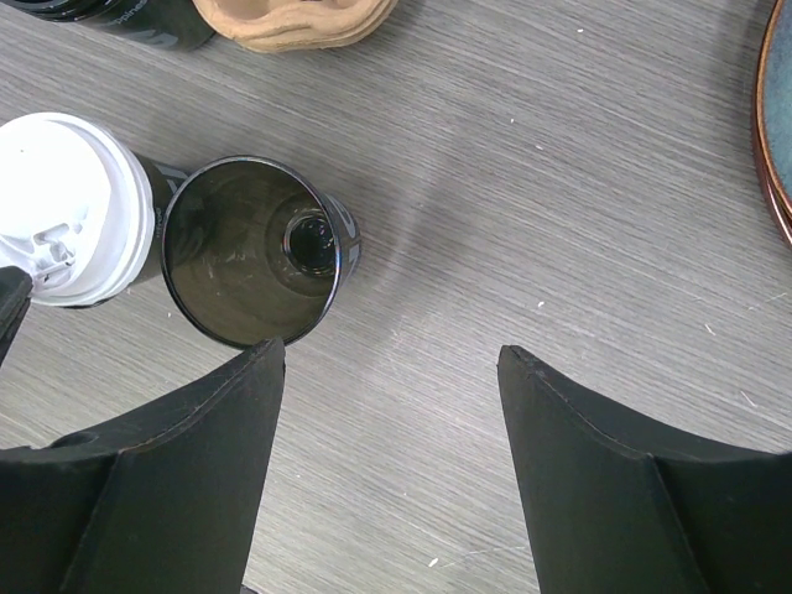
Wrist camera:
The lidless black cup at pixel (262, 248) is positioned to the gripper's left.
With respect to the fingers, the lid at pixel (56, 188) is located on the left.
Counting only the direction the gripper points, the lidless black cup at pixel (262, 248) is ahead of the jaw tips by thirteen centimetres.
